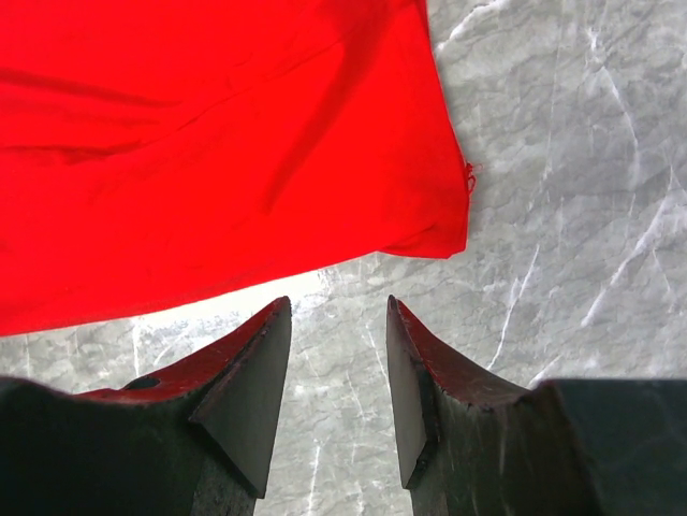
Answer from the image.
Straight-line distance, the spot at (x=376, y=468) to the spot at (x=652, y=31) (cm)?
29.7 centimetres.
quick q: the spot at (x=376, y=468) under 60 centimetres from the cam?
Yes.
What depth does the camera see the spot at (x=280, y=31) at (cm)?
21.4 centimetres.
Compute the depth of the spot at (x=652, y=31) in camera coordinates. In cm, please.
20.3 centimetres.
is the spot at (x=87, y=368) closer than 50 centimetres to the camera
Yes.
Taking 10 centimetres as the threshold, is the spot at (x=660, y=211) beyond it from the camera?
Yes.
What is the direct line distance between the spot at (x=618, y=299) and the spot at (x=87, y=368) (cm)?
33.9 centimetres.
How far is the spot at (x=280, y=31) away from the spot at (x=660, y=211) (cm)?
22.3 centimetres.
